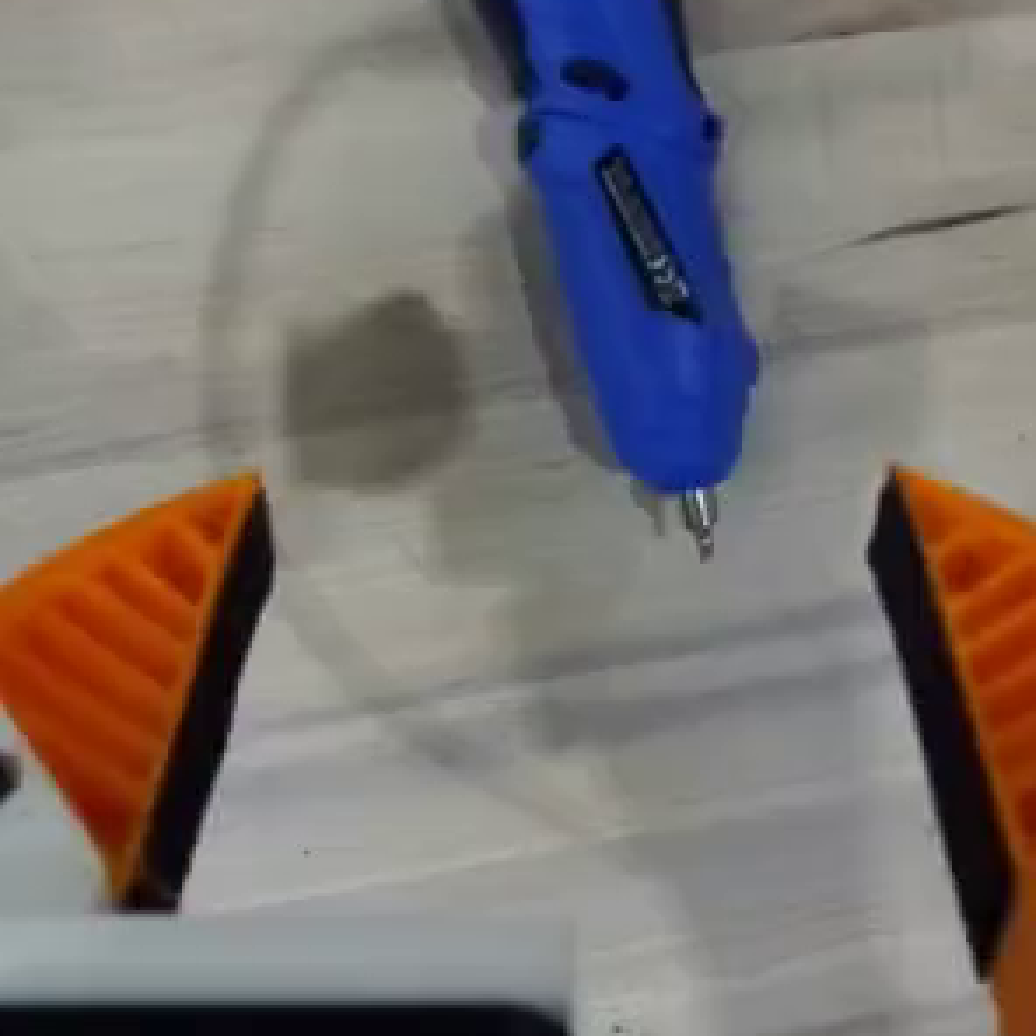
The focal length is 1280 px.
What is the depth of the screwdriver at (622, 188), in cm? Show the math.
True size ≈ 4.7 cm
Endpoints: (543, 211), (715, 162)
Size in pixels = √((715 - 543)² + (211 - 162)²) = 179 px
Depth = focal length × true size / size in pixels = 1280 × 4.7 / 179 = 33.6 cm
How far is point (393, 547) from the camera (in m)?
0.38
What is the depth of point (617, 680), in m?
0.40
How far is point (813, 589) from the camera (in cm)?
39.8
